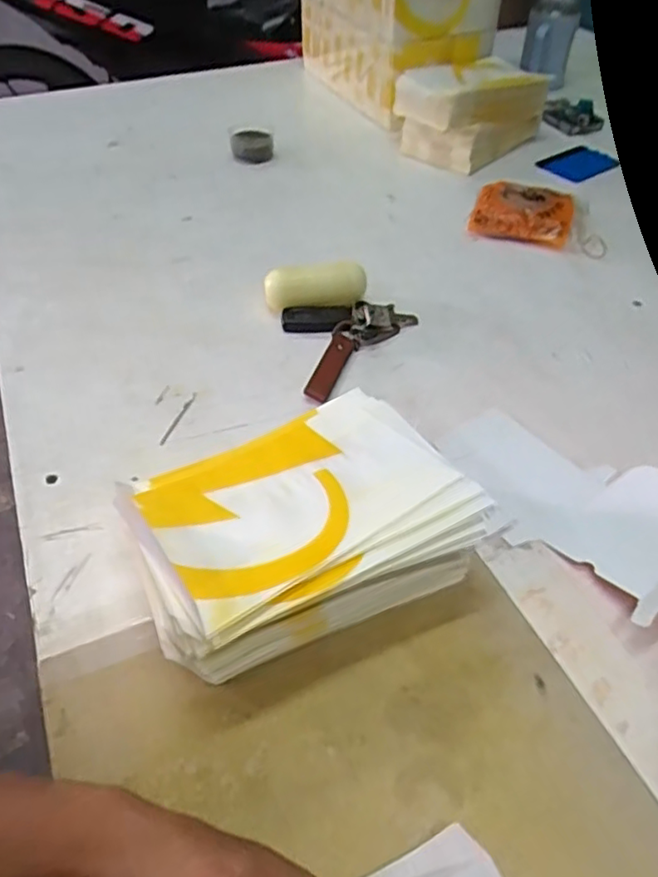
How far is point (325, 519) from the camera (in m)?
0.363
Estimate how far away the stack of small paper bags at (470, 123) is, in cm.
85.9
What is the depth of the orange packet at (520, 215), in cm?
73.5
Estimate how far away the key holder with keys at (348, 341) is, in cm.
59.1
